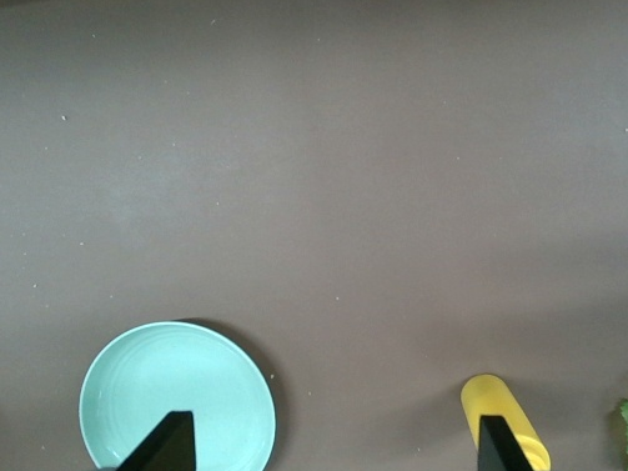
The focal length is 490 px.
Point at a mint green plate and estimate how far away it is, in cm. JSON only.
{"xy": [162, 366], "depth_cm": 48.9}
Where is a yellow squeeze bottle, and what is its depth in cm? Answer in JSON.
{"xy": [487, 396], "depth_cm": 43.0}
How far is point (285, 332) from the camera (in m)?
0.488
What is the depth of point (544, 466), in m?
0.334
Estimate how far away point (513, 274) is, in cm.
47.0
